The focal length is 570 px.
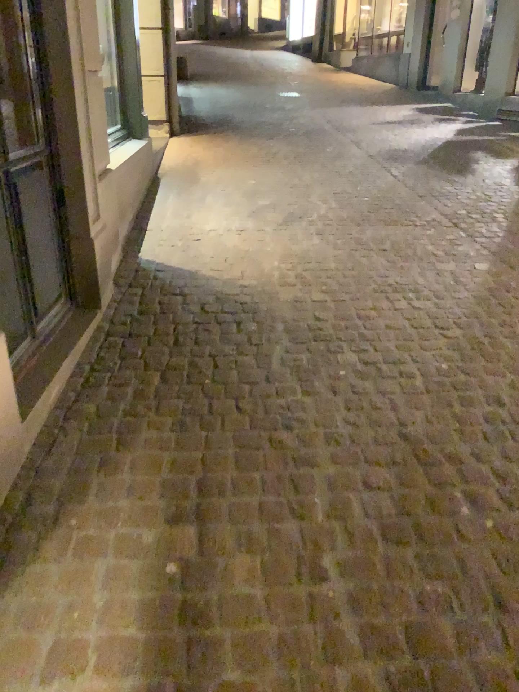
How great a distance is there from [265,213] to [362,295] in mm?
1516

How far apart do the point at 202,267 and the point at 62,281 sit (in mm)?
993

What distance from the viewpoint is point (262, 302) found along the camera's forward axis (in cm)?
299

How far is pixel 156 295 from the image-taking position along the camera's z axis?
303 centimetres

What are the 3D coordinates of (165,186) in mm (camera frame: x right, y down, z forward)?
(-803, -1304, 4914)

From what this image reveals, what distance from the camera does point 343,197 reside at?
4.79 metres

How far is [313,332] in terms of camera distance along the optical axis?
8.87 ft

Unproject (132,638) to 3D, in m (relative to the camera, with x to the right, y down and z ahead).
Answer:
(-0.29, 0.70, 1.34)

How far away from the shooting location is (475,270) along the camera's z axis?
348 cm

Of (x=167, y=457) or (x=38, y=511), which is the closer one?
(x=38, y=511)

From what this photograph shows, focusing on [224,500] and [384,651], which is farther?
[224,500]

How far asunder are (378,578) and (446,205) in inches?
150

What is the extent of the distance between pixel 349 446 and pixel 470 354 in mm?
927

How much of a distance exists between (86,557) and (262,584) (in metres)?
0.48

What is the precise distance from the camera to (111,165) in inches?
137

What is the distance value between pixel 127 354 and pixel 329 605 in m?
1.43

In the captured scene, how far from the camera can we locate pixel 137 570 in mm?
1509

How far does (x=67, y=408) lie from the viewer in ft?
6.98

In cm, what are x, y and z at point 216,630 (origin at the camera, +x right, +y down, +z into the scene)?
(-10, 70, 137)

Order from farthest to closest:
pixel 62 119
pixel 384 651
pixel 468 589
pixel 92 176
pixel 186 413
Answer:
pixel 92 176 > pixel 62 119 > pixel 186 413 > pixel 468 589 > pixel 384 651

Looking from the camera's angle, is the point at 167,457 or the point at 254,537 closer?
the point at 254,537

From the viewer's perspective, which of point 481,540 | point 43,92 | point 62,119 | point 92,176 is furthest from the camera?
point 92,176

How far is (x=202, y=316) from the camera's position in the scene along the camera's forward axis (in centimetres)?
282
